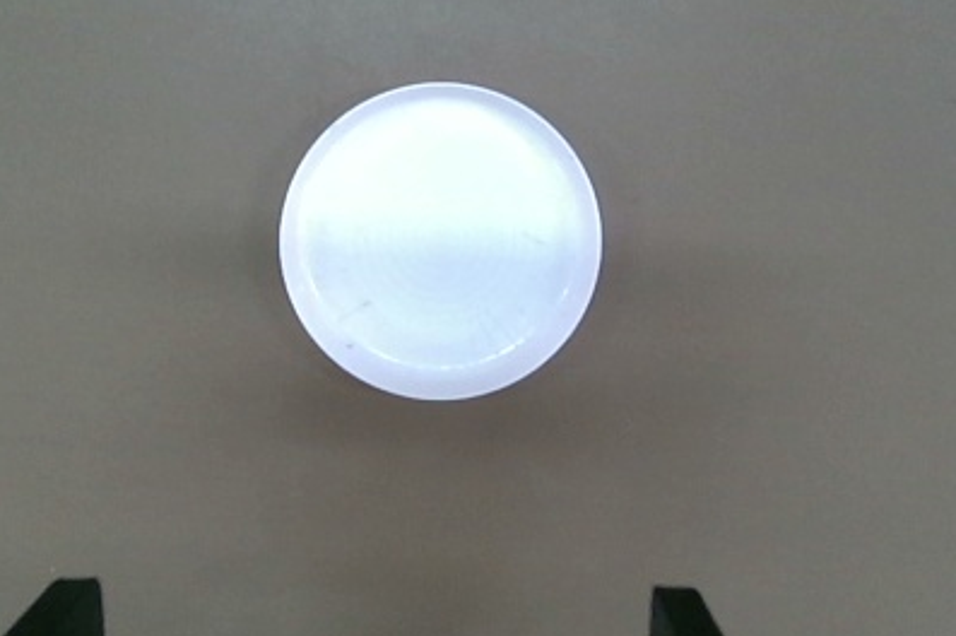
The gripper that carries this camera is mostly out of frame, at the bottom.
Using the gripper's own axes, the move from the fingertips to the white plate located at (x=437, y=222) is 1 centimeter right, 4 centimeters up and 39 centimeters forward.
